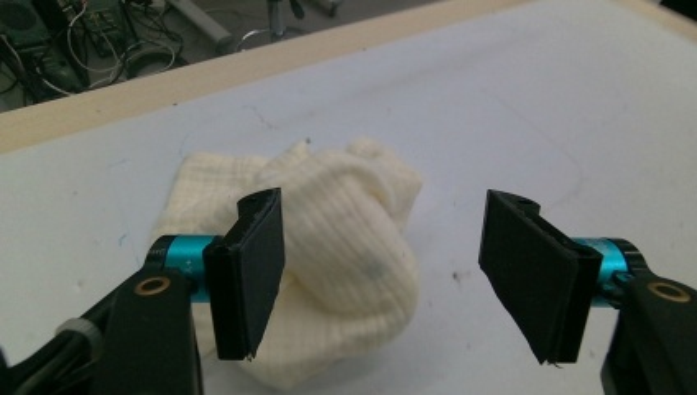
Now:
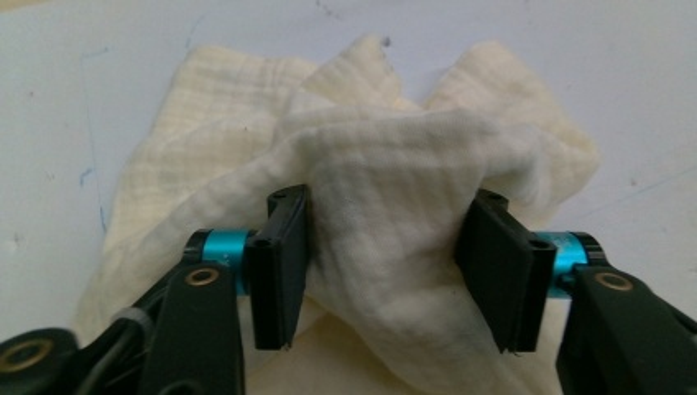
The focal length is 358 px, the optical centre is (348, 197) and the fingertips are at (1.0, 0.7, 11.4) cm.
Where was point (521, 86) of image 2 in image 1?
[377, 152]
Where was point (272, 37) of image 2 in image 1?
[237, 144]
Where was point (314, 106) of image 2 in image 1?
[272, 173]
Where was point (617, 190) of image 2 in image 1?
[446, 208]
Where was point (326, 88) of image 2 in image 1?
[277, 168]
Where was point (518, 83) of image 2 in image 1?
[376, 152]
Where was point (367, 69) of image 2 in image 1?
[298, 159]
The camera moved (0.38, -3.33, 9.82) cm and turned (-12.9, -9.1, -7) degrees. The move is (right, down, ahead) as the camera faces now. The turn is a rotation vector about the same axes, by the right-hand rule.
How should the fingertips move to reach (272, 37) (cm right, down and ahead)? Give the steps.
Match in image 1: (237, 144)
Lens distortion: small
Without the rotation = (237, 144) rotated by (12.9, 9.1, 7) degrees = (304, 50)
Parallax in x = 304 - 272 = 32 px
Pixels from centre = 304 - 348 = -44 px
Depth = (focal length * move right - pixels from centre * move ahead) / parallax = (358 * 0.38 - (-44) * 9.82) / 32 = (136.04 - (-432.08)) / 32 = 568.12 / 32 = 17.8 cm
Right of the camera = (x - centre x) * depth / focal length = (272 - 348) * 17.8 / 358 = -3.8 cm
Down from the camera = (y - centre y) * depth / focal length = (37 - 197) * 17.8 / 358 = -8.0 cm
From the fingertips = (right, down, depth) - fingertips = (-3.8, -8.0, 17.8) - (1.0, 0.7, 11.4) = (-4.8, -8.7, 6.4) cm
Would closing now pinch that exact spot? no
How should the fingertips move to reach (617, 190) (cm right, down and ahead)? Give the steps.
Match in image 1: (446, 208)
Lens distortion: small
Without the rotation = (446, 208) rotated by (12.9, 9.1, 7) degrees = (515, 141)
Parallax in x = 515 - 617 = -102 px
Pixels from centre = 515 - 348 = 167 px
Depth = (focal length * move right - pixels from centre * move ahead) / parallax = (358 * 0.38 - 167 * 9.82) / (-102) = (136.04 - 1639.94) / (-102) = -1503.9 / (-102) = 14.7 cm
Right of the camera = (x - centre x) * depth / focal length = (617 - 348) * 14.7 / 358 = 11.0 cm
Down from the camera = (y - centre y) * depth / focal length = (190 - 197) * 14.7 / 358 = -0.3 cm
From the fingertips = (right, down, depth) - fingertips = (11.0, -0.3, 14.7) - (1.0, 0.7, 11.4) = (10.0, -1.0, 3.3) cm
Would closing now pinch that exact spot? no
